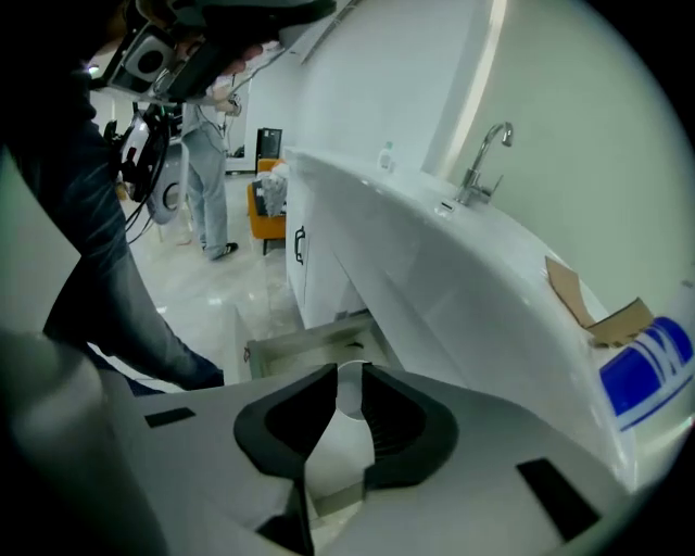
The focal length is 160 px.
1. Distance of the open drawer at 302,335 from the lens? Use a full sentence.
The camera is separated from the open drawer at 302,335 by 9.9 in.
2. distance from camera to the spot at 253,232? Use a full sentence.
Measured from the camera, the spot at 253,232 is 41.9 in away.
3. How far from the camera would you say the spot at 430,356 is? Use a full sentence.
The spot at 430,356 appears at a camera distance of 4.8 in.
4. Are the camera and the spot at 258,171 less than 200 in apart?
Yes.
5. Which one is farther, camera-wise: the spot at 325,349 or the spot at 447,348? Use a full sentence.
Given the spot at 325,349 and the spot at 447,348, the farther one from the lens is the spot at 325,349.
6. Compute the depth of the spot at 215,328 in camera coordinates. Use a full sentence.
The estimated depth of the spot at 215,328 from the camera is 30.9 in.
